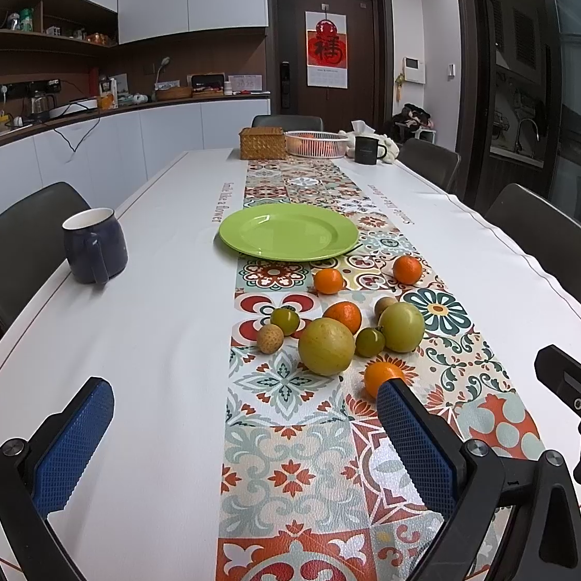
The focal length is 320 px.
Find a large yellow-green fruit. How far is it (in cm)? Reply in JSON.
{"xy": [325, 345], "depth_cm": 24.9}
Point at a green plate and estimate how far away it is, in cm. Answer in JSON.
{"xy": [290, 233], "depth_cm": 51.0}
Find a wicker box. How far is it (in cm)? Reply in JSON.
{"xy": [261, 141], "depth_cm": 100.7}
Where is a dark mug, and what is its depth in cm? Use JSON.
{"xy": [93, 240], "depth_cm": 36.6}
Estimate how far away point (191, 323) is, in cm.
33.8
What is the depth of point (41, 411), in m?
0.24
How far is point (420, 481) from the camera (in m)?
0.07
